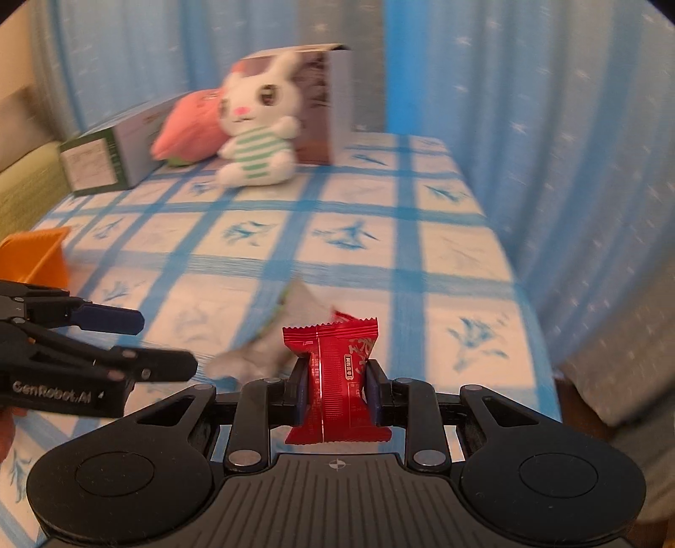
nearer of the spot at pixel (473, 283) and the spot at pixel (411, 217)	The spot at pixel (473, 283)
nearer of the spot at pixel (187, 159) and the spot at pixel (369, 204)	The spot at pixel (369, 204)
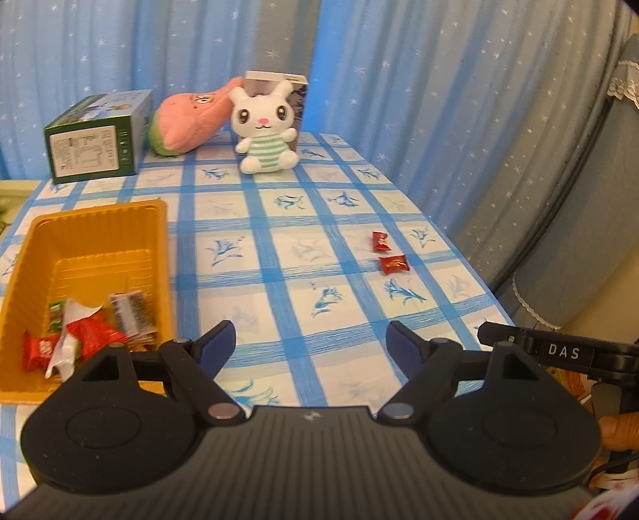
nearer of the spot at pixel (217, 253) and the spot at pixel (459, 239)	The spot at pixel (217, 253)
nearer of the spot at pixel (520, 313) and the spot at pixel (514, 92)	The spot at pixel (514, 92)
